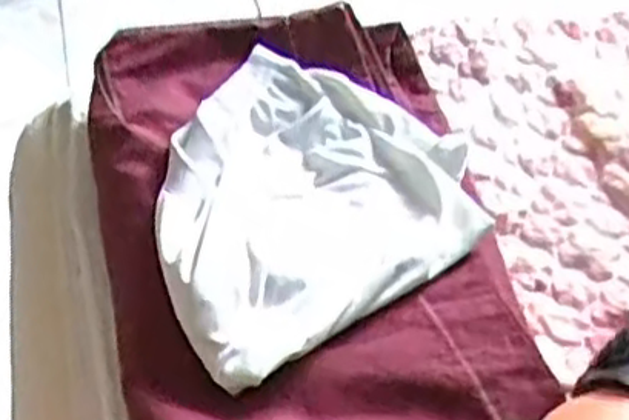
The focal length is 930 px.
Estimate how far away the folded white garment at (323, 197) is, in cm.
49.7
